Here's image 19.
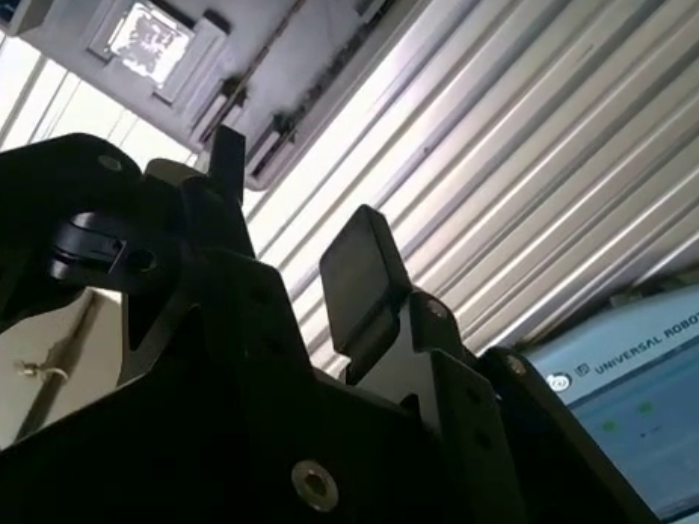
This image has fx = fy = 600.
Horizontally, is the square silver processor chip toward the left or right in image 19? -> Left
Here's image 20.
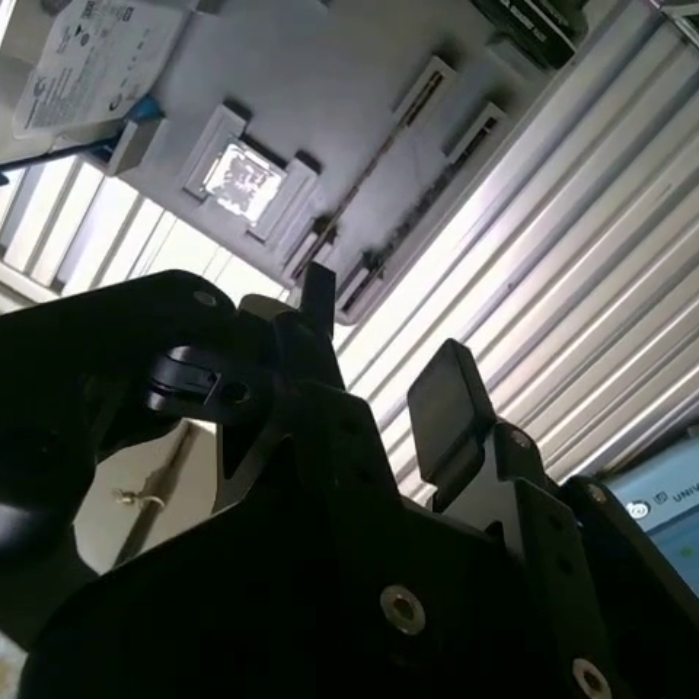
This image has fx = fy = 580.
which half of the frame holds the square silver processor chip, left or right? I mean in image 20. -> Left
